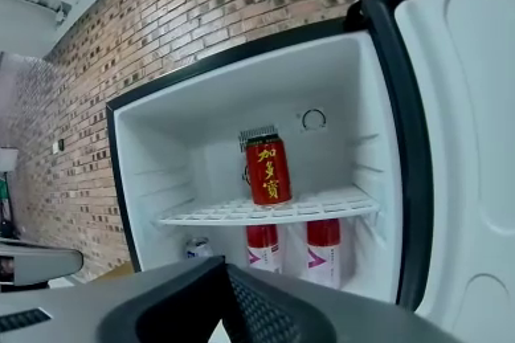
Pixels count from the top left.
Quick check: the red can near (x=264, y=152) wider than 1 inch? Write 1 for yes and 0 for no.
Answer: 1
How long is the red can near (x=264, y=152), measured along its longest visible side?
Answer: 4.0 inches.
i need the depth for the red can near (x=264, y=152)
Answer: 11.7 inches.
